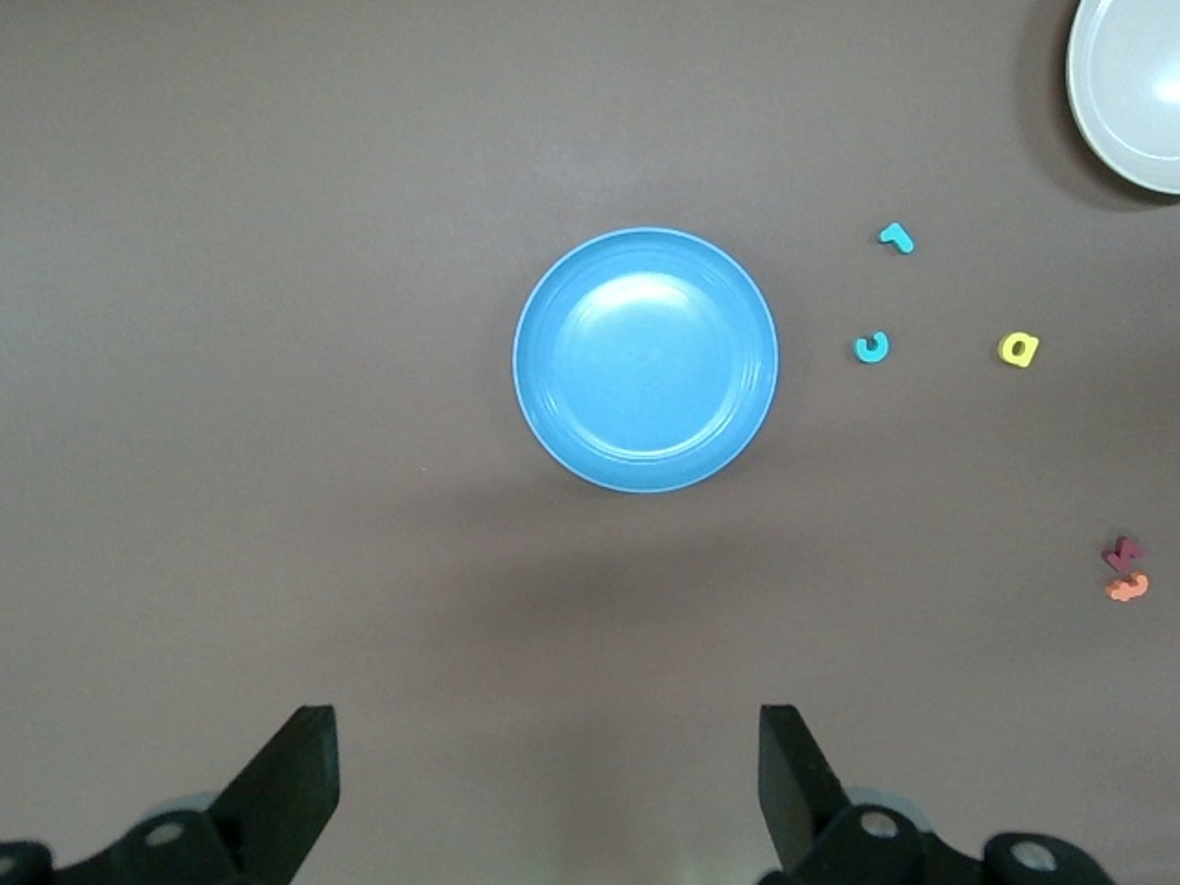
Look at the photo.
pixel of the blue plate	(646, 362)
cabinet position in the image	No cabinet in this image
